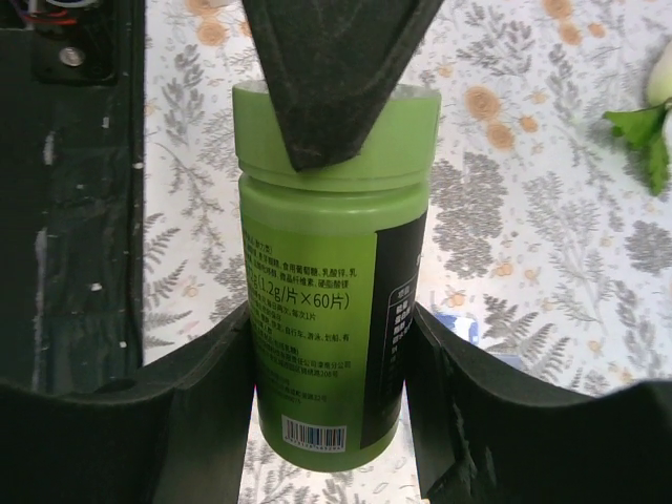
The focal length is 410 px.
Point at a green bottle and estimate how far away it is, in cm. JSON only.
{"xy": [315, 242], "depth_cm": 9.3}
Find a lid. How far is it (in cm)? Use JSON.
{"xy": [410, 116], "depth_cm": 8.7}
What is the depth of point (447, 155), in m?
0.409
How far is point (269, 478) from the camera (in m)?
0.315
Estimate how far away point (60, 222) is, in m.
0.339
